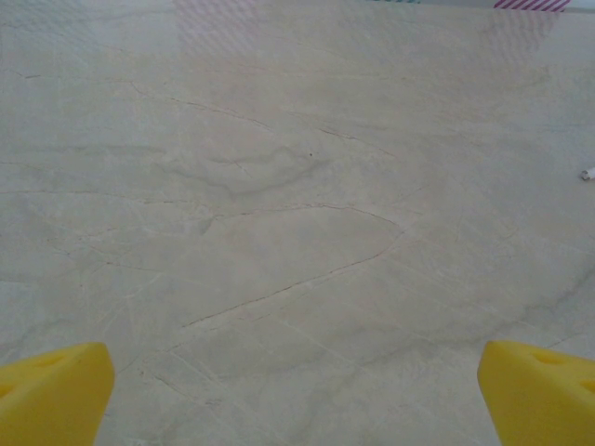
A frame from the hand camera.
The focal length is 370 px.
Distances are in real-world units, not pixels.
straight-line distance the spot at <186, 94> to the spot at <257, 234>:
13 centimeters
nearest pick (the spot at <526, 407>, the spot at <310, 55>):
The spot at <526, 407>
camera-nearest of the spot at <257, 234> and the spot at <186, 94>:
The spot at <257, 234>
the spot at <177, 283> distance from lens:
16 centimeters
